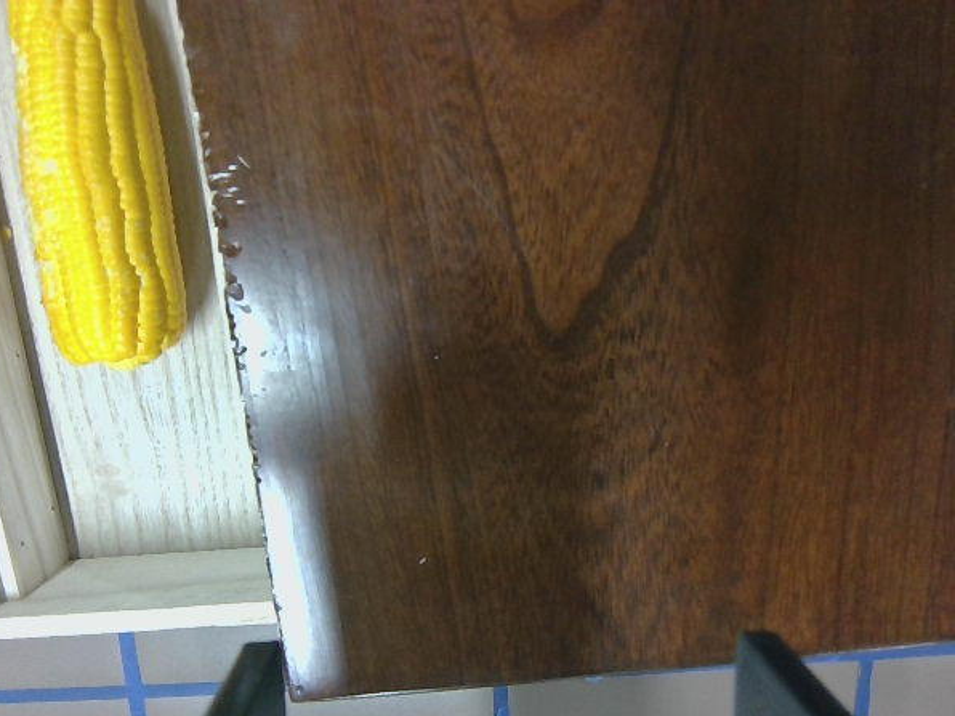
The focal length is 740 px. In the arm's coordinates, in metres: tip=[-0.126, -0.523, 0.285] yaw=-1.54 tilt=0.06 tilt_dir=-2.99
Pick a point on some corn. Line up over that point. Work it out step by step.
Corn: at (92, 151)
Going straight down, the gripper lands at: (486, 529)
Error right in the image ≈ -0.135 m
Error up in the image ≈ 0.125 m
Image right, in the arm's axes = (cos(yaw), sin(yaw)) = (cos(-1.54), sin(-1.54)) = (0.031, -1.000)
Image up, in the arm's axes = (-sin(yaw), cos(yaw)) = (1.000, 0.031)
Move = error right × image right + error up × image up = -0.135 × (0.031, -1.000) + 0.125 × (1.000, 0.031) = (0.121, 0.139) m
Goal = tip + move = (-0.126, -0.523) + (0.121, 0.139) = (-0.005, -0.384) m
Distance to move = √(0.121² + 0.139²) = 0.184 m
Lined up before moving (within 0.02 m)? 0.184 ≥ 0.02, so no
